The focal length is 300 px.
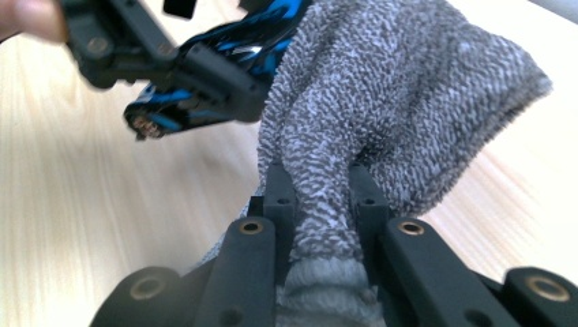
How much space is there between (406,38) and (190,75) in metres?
0.083

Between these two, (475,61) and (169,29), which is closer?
(475,61)

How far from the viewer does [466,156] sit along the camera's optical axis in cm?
9.3

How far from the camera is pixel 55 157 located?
0.870ft

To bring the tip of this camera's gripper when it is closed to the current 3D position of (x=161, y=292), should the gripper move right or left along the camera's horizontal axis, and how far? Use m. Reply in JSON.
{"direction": "left", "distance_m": 0.032}

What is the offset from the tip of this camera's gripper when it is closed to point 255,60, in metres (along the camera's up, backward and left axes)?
(0.055, -0.027, 0.024)

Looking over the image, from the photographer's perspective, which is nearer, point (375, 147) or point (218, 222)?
point (375, 147)

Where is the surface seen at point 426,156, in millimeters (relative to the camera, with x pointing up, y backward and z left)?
(2, -93, -43)

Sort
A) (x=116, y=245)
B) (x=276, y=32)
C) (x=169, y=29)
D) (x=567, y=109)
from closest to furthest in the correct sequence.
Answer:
(x=276, y=32) < (x=116, y=245) < (x=567, y=109) < (x=169, y=29)

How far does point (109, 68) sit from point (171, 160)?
0.155m

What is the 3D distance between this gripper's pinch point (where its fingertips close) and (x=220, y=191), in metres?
0.142

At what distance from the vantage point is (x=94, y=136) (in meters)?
0.276

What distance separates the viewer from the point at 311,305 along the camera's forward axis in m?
0.070

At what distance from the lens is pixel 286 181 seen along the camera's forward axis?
8.6 centimetres

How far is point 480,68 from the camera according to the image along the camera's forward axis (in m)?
0.087

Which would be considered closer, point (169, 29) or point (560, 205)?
point (560, 205)

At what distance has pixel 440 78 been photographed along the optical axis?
0.299 ft

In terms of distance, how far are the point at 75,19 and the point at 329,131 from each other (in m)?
0.101

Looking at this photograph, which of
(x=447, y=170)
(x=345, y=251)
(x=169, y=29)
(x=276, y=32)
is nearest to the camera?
(x=345, y=251)

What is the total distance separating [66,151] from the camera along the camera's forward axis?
10.54 inches

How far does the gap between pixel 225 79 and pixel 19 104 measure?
12.46 inches

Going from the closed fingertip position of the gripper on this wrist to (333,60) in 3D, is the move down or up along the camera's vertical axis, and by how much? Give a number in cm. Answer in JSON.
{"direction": "up", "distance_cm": 3.8}

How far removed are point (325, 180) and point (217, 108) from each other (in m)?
0.070

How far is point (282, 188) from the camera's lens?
0.271 ft

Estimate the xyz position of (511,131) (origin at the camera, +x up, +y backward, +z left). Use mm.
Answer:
(28, -257, -195)

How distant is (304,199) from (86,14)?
0.106 m

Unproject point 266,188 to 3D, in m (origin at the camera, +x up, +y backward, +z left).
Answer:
(-0.007, -0.082, 0.006)
